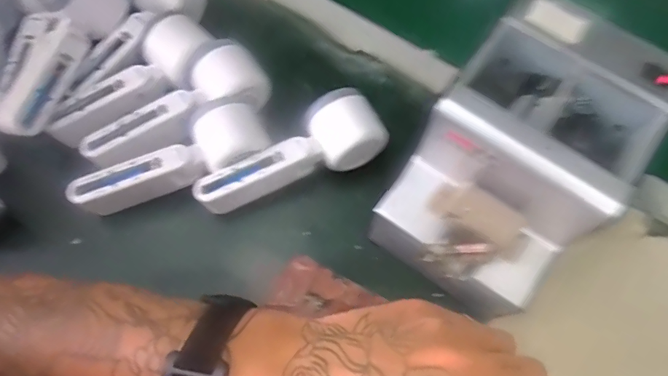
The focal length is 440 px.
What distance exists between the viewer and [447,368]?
0.653ft

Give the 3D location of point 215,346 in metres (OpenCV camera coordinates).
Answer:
(-0.062, 0.084, 0.224)

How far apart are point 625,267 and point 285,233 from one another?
1.065 ft

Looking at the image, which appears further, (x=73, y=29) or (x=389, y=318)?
(x=73, y=29)

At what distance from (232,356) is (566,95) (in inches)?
10.60

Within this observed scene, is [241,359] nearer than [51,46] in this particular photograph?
Yes

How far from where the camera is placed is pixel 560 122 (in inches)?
13.63

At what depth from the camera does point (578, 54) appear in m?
0.293

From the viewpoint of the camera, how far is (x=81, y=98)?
39.6cm

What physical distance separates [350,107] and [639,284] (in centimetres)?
31.4

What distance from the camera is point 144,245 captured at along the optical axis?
43.1cm

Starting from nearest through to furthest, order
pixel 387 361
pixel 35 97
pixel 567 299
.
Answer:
pixel 387 361, pixel 35 97, pixel 567 299

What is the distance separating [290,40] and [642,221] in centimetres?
37.7

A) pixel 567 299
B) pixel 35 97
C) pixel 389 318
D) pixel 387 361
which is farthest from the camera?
pixel 567 299

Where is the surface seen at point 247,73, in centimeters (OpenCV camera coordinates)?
(-8.3, -10.7, 42.7)

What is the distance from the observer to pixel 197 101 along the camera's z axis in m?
0.394

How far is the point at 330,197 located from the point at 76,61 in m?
0.257

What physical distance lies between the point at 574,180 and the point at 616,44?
0.316ft

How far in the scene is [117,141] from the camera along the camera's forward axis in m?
0.387

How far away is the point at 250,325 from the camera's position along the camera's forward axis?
0.774 feet

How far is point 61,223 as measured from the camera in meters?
0.403

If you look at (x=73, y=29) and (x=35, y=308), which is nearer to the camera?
(x=35, y=308)

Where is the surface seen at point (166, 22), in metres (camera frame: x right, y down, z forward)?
(-0.151, -0.148, 0.408)
